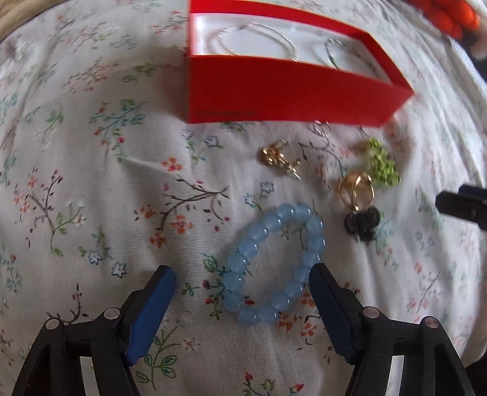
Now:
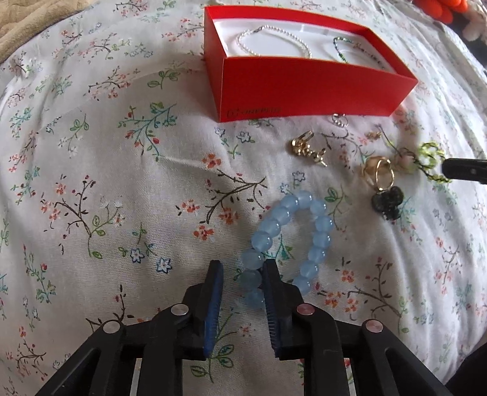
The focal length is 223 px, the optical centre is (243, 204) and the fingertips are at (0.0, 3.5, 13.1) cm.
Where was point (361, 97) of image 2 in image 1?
[349, 106]
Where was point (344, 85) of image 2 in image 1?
[331, 92]
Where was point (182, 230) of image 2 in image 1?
[138, 235]
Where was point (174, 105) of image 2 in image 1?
[145, 103]
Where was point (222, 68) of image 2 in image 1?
[191, 67]
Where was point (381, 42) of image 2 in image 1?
[380, 49]
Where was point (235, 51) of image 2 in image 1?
[213, 48]
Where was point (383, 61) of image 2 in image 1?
[379, 69]
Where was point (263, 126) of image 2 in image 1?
[234, 131]
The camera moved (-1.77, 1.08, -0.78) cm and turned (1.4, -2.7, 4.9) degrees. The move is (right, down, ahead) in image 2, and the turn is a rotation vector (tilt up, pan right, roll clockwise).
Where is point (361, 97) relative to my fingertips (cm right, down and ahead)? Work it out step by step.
Match in image 1: (349, 106)
Lens distortion: too large to triangulate
Depth by eye ≈ 15.2 cm
Right of the camera ≈ 9.9 cm
Down from the camera ≈ -9.0 cm
Offset = (right, down, depth) - fingertips = (9.9, -9.0, 15.2) - (0.0, 3.5, 13.1) = (9.9, -12.5, 2.1) cm
Between the fingers? no
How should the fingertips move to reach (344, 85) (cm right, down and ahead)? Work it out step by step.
Match in image 1: (331, 92)
Lens distortion: too large to triangulate
Depth by eye ≈ 13.8 cm
Right of the camera ≈ 7.6 cm
Down from the camera ≈ -9.0 cm
Offset = (right, down, depth) - fingertips = (7.6, -9.0, 13.8) - (0.0, 3.5, 13.1) = (7.6, -12.5, 0.7) cm
Between the fingers? no
